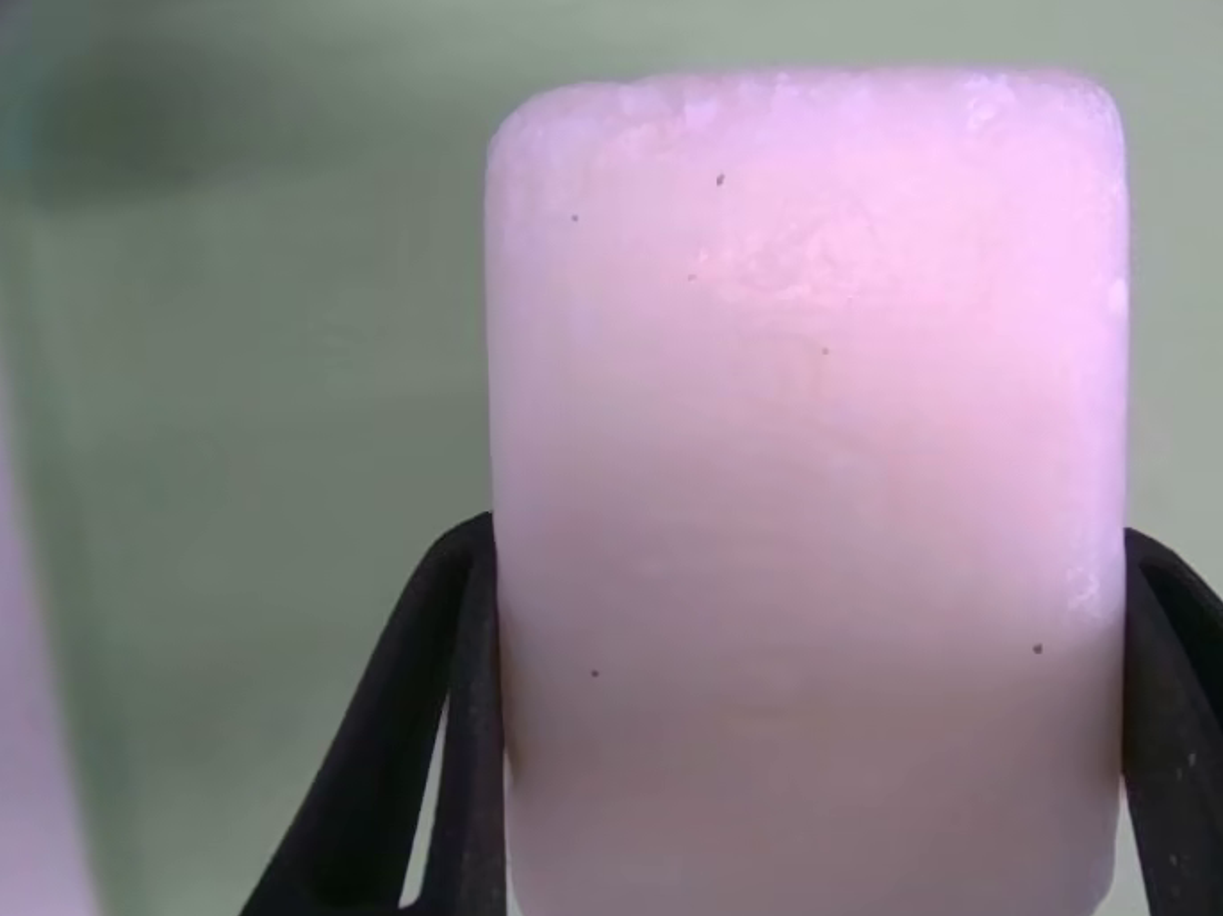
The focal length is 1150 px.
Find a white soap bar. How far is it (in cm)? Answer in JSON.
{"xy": [808, 250], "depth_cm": 10.9}
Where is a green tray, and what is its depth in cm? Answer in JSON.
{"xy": [238, 104], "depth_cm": 21.9}
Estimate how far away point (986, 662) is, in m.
0.114
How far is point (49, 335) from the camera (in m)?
0.221
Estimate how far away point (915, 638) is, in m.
0.114
